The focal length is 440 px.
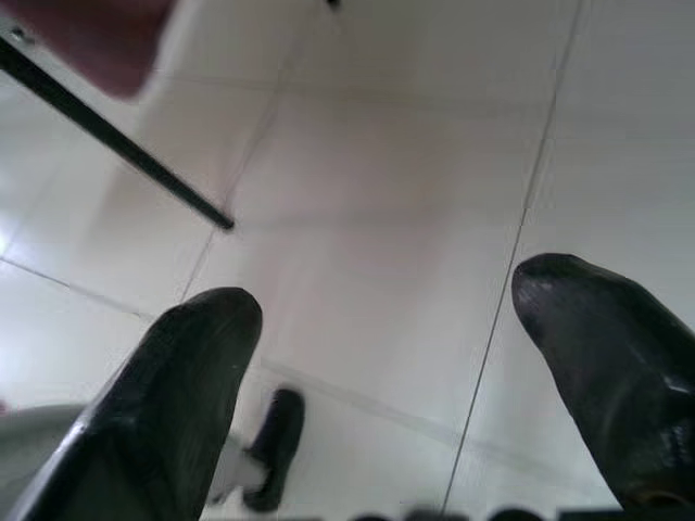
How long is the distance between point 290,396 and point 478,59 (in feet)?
2.533

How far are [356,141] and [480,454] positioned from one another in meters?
0.609

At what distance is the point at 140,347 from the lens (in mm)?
72

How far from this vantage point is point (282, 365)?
708 mm

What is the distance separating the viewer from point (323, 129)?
0.927m

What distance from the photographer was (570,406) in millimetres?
81

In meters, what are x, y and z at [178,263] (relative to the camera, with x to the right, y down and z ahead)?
(-0.318, 0.022, 0.835)

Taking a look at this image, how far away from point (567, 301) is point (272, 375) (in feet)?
2.196

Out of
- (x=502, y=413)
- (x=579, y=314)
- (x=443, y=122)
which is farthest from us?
(x=443, y=122)

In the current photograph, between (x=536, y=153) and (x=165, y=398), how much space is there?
0.855 meters

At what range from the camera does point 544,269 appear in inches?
3.61

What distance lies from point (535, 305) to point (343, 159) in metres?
0.820

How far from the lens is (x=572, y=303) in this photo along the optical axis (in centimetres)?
8.1

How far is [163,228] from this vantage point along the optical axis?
879 mm

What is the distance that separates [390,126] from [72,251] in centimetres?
70.8

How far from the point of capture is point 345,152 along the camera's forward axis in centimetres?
89.2

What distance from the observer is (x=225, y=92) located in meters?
1.052

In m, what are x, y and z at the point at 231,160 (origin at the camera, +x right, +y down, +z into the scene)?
(-0.242, -0.196, 0.937)

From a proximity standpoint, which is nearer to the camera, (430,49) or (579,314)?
(579,314)

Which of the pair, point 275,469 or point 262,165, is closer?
point 275,469

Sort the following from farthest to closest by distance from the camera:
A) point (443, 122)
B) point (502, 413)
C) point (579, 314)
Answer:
1. point (443, 122)
2. point (502, 413)
3. point (579, 314)

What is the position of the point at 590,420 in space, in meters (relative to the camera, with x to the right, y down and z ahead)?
(0.042, 0.029, 0.074)

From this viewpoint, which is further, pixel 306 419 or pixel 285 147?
pixel 285 147
